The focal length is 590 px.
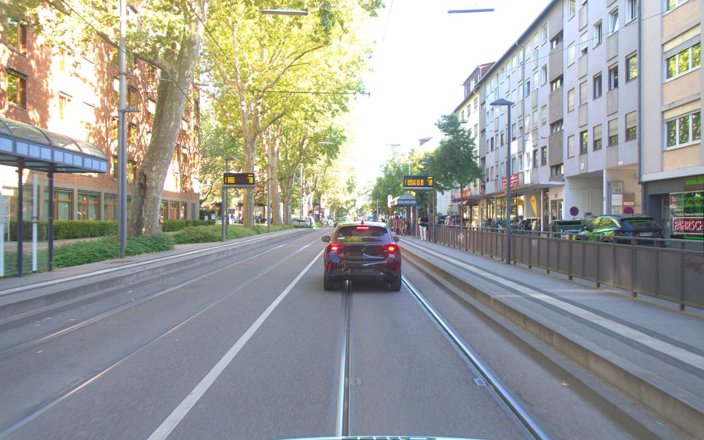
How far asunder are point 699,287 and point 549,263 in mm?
6081

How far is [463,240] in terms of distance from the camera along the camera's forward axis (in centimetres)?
2497

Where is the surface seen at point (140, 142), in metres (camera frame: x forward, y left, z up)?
(53.18, 19.53, 6.31)

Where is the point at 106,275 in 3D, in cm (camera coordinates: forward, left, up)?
(1226, 521, -116)

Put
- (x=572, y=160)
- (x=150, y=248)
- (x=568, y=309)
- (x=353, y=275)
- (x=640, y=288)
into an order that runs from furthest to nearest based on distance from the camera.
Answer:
(x=572, y=160), (x=150, y=248), (x=353, y=275), (x=640, y=288), (x=568, y=309)

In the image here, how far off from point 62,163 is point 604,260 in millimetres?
10695

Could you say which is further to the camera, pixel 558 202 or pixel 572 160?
pixel 558 202

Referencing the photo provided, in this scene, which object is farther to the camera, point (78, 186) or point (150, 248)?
point (78, 186)

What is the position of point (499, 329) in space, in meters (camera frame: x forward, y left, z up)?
(8.07, -1.94, -1.47)

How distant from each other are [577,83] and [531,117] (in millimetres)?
9477

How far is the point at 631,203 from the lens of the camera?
31.8 m

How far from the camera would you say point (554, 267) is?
13702mm

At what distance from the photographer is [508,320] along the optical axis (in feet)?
26.8

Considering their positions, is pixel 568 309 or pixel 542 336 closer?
pixel 542 336

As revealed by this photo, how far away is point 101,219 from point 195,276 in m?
33.2

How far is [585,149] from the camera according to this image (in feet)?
117

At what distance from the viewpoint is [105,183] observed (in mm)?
45639

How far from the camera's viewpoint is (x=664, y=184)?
85.2 feet

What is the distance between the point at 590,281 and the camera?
1215cm

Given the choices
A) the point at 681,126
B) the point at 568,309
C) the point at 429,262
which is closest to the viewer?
the point at 568,309

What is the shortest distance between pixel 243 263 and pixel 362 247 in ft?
29.9

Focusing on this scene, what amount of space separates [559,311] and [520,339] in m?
0.83

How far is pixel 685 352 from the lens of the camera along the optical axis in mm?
5422
